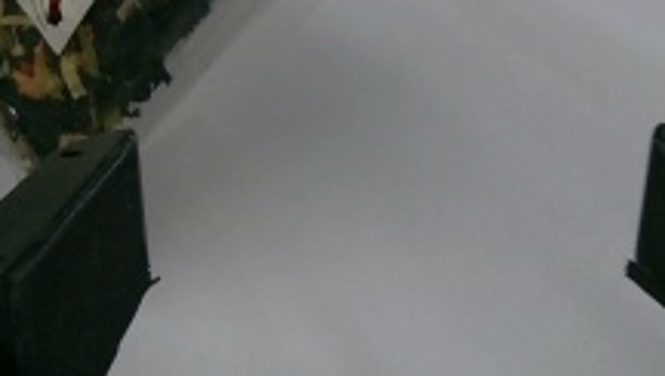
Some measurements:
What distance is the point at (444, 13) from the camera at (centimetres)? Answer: Its depth is about 35.3 centimetres.
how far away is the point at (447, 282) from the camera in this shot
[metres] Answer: About 0.248 metres.
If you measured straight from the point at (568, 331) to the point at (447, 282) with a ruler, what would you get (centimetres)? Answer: About 4.4 centimetres, straight-line.
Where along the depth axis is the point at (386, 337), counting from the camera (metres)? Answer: Its depth is about 0.238 metres.
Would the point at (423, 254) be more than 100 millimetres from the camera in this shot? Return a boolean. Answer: true
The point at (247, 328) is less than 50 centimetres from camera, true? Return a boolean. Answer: true
